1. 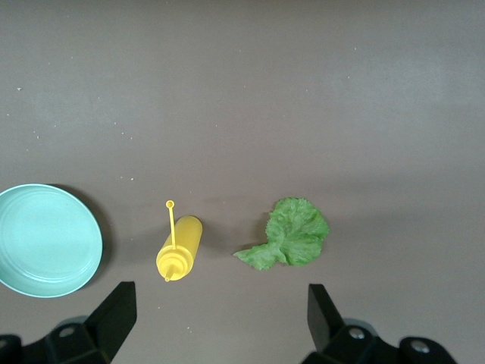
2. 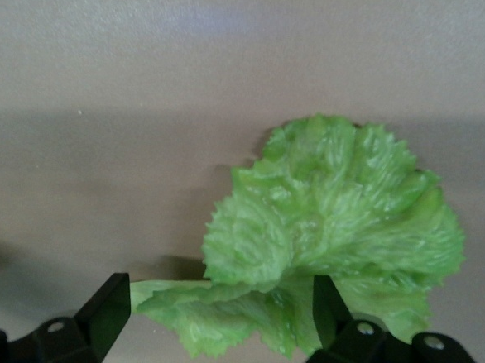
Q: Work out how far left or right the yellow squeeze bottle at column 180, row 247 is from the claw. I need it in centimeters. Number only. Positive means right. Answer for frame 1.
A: -7.1
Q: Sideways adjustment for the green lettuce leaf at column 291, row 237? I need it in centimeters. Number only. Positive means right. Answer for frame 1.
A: 9.8
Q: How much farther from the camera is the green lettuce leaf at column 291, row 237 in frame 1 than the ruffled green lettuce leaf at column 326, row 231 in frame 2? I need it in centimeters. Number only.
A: 37.0
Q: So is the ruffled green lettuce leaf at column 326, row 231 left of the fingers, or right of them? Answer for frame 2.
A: right
